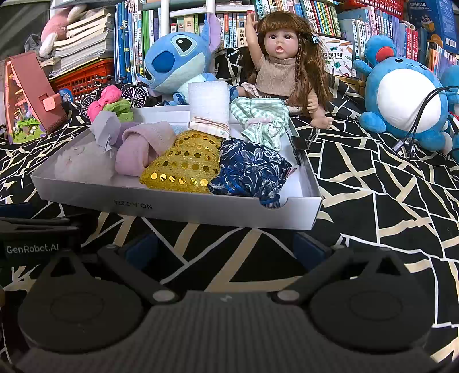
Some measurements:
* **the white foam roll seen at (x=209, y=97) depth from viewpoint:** 0.223m
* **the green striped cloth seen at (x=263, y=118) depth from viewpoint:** 0.248m
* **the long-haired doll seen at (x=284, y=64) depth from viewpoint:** 0.358m
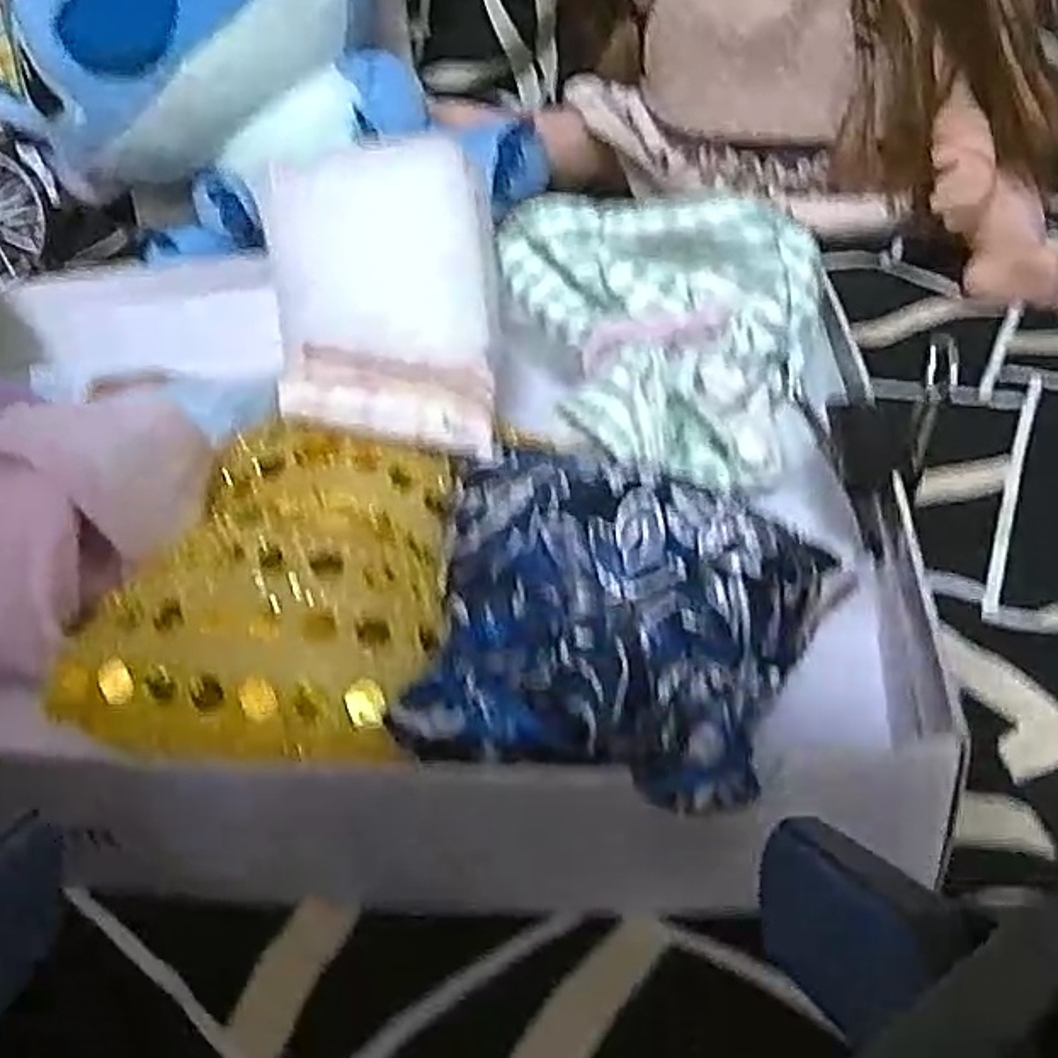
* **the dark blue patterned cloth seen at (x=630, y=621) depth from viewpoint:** 0.201m
